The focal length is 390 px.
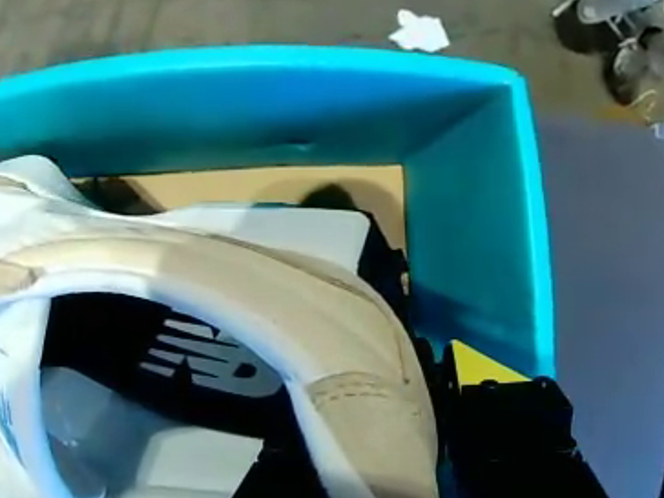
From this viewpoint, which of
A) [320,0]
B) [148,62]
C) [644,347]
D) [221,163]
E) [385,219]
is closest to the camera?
[148,62]

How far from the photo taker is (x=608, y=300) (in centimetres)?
27.2

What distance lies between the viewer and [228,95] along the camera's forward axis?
4.86 inches

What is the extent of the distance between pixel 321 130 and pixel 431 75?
0.228 feet

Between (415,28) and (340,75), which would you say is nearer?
(340,75)

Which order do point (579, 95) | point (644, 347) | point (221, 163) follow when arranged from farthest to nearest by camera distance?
point (579, 95) > point (644, 347) > point (221, 163)

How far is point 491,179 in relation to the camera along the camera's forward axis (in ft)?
0.436

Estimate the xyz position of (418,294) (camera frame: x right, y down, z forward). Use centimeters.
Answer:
(5.3, 2.9, 23.4)

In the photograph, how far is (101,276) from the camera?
88 mm

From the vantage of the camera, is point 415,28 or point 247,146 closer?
point 247,146

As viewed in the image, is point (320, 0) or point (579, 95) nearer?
point (320, 0)

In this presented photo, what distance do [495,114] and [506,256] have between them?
0.174 feet

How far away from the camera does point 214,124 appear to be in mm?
153

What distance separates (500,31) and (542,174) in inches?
45.42

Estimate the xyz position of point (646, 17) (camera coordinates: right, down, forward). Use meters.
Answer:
(1.150, -0.873, 0.883)

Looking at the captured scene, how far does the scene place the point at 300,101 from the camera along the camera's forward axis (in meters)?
0.133

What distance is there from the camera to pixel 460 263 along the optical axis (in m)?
0.170

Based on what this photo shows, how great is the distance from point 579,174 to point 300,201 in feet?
0.753

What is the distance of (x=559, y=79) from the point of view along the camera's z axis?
1115mm

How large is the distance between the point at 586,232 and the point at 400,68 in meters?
0.254

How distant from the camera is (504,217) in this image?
0.127m

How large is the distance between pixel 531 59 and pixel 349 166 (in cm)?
125.5

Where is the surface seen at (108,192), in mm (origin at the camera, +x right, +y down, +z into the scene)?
(-153, -32, 226)
